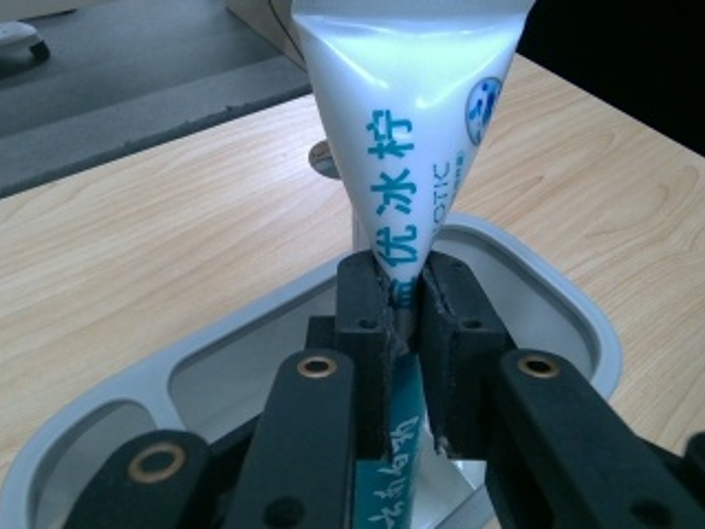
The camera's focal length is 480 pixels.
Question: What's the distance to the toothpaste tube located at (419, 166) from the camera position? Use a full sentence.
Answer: From the lens, the toothpaste tube located at (419, 166) is about 8.9 cm away.

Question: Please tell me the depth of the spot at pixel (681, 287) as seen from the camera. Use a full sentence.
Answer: The spot at pixel (681, 287) lies at roughly 29.6 cm from the camera.

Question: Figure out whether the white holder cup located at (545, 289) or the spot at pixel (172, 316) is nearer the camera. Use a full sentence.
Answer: In the depth comparison of the spot at pixel (172, 316) and the white holder cup located at (545, 289), the closer one is the white holder cup located at (545, 289).

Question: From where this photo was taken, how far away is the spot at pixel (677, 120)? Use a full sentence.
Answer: The spot at pixel (677, 120) is at a depth of 73.7 cm.

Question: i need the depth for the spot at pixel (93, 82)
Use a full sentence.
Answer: From where the picture was taken, the spot at pixel (93, 82) is about 137.7 cm away.

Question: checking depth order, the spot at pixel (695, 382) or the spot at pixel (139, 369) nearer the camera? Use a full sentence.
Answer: From the camera's viewpoint, the closer of the spot at pixel (695, 382) and the spot at pixel (139, 369) is the spot at pixel (139, 369).

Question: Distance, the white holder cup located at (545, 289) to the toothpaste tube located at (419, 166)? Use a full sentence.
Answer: The distance separating the white holder cup located at (545, 289) and the toothpaste tube located at (419, 166) is roughly 7.9 cm.

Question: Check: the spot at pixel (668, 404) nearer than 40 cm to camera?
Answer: yes

